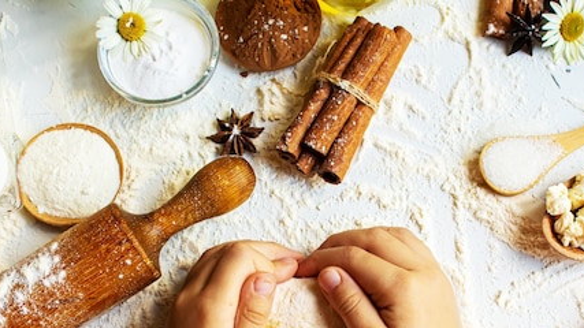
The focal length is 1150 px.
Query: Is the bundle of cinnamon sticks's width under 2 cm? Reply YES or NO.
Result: NO.
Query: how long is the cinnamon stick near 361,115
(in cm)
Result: 8.4 cm.
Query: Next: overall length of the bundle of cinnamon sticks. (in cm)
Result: 8.2 cm.
